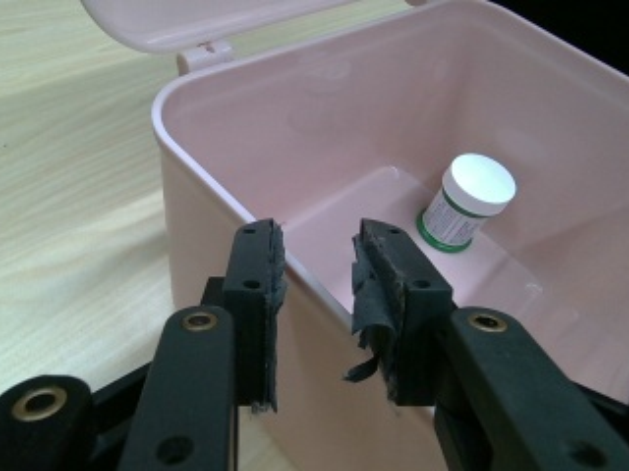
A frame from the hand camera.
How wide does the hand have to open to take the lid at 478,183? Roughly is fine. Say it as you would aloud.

Four centimetres

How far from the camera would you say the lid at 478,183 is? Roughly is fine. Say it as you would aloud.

Twenty-five centimetres

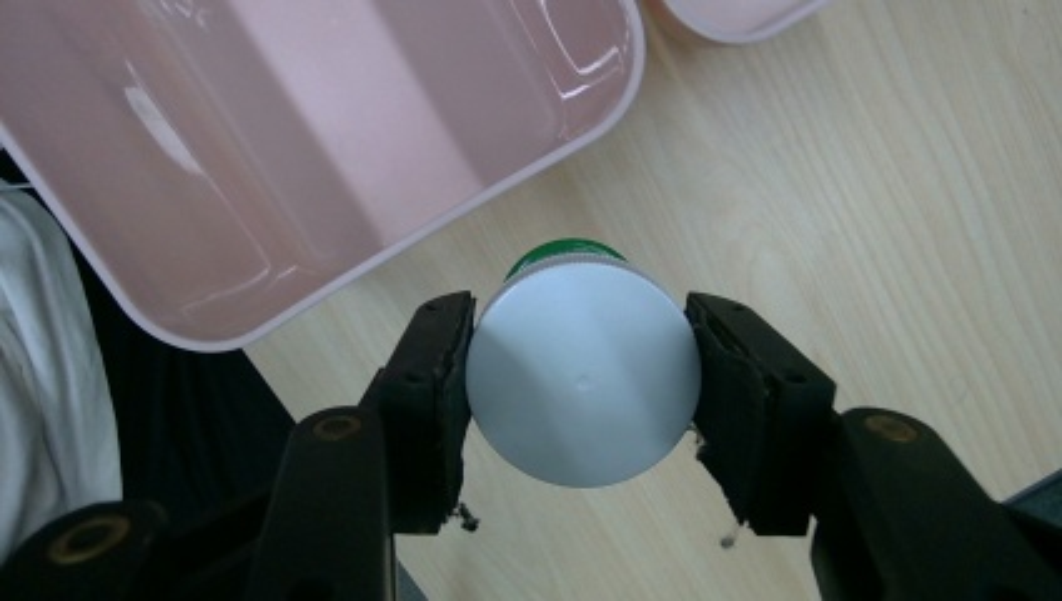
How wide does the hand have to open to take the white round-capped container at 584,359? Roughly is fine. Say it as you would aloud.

Four centimetres

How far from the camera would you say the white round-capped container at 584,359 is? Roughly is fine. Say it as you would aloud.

Eight centimetres

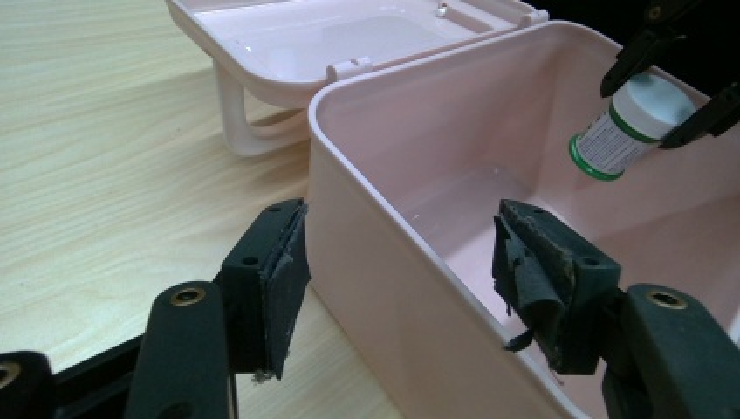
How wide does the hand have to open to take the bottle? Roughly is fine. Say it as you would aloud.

Three centimetres

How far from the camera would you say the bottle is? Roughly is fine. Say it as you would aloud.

Twenty-one centimetres

